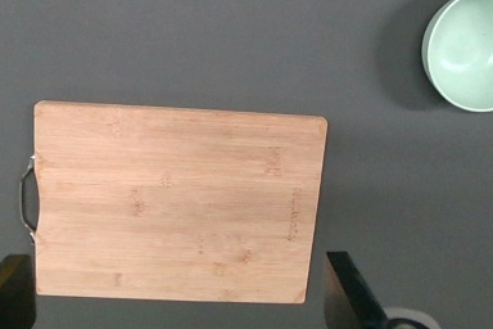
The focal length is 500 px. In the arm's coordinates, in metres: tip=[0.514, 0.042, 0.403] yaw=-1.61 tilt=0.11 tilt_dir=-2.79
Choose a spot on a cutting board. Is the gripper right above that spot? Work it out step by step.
Cutting board: pixel (176, 201)
Going straight down, the gripper lands at: (187, 84)
Gap right in the picture ≈ -0.016 m
Gap up in the picture ≈ -0.136 m
Picture right, in the arm's axes = (cos(yaw), sin(yaw)) = (cos(-1.61), sin(-1.61)) = (-0.039, -0.999)
Picture up, in the arm's axes = (-sin(yaw), cos(yaw)) = (0.999, -0.039)
Move = gap right × picture right + gap up × picture up = -0.016 × (-0.039, -0.999) + (-0.136) × (0.999, -0.039) = (-0.135, 0.021) m
Target = tip + move = (0.514, 0.042) + (-0.135, 0.021) = (0.379, 0.063) m
Length of the move = √((-0.135)² + 0.021²) = 0.137 m
Lined up (within 0.02 m)? 0.137 ≥ 0.02, so no
